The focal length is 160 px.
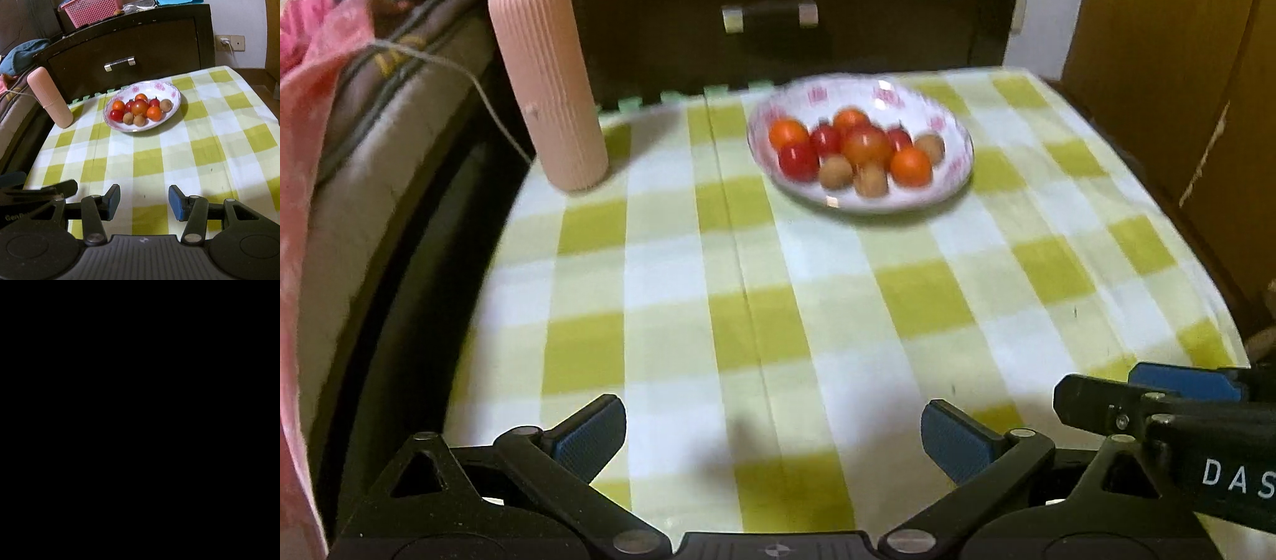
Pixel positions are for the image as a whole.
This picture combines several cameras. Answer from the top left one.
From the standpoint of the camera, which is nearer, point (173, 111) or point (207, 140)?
point (207, 140)

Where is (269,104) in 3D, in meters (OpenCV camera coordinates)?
(0.680, -0.199, 0.674)

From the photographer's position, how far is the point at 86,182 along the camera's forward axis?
0.306 m

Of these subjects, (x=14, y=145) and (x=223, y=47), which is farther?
(x=223, y=47)

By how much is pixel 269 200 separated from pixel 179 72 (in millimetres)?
404

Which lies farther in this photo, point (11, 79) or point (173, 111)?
point (11, 79)

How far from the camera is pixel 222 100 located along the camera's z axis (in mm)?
344

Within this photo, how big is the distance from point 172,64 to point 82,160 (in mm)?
349

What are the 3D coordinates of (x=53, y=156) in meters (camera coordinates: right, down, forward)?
(-0.221, 0.040, 0.381)

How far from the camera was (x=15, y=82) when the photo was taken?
1.312ft

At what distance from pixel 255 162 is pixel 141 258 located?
268 mm

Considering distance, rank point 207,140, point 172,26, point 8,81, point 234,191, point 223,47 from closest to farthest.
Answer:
point 234,191, point 207,140, point 172,26, point 8,81, point 223,47

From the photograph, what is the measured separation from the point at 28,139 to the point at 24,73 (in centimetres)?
22.5

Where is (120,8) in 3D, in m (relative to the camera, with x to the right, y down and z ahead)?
(-0.077, -0.512, 0.497)

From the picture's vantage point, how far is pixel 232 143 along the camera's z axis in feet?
0.884

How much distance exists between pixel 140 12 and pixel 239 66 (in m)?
0.704

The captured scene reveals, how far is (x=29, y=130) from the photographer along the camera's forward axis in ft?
1.380

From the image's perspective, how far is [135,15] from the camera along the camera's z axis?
335 millimetres

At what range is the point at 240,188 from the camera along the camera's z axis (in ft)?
0.702

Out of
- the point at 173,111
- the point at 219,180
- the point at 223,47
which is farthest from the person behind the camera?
the point at 223,47

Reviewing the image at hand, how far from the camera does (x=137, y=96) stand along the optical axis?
386 mm

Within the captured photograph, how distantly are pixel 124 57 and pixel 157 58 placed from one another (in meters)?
0.094

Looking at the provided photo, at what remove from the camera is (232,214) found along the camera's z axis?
0.217 feet
